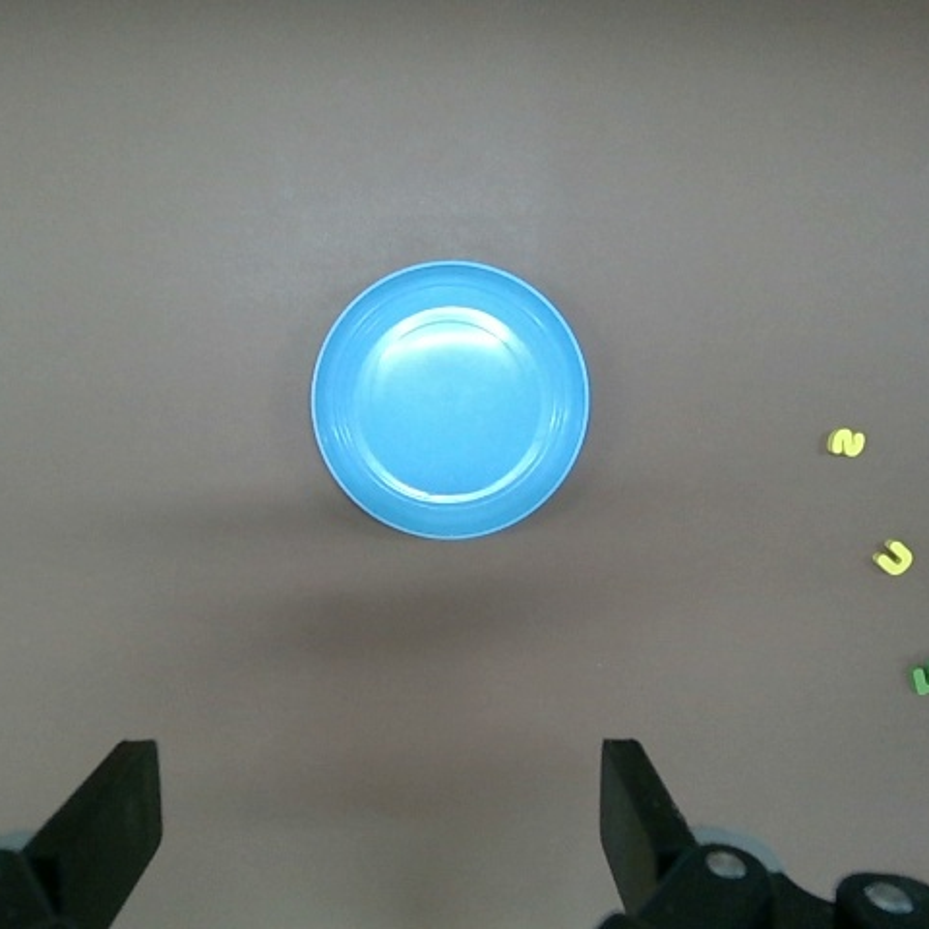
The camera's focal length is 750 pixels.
> What would you say the width of the blue plate is, in metres? Reply in plain English.
About 0.196 m.
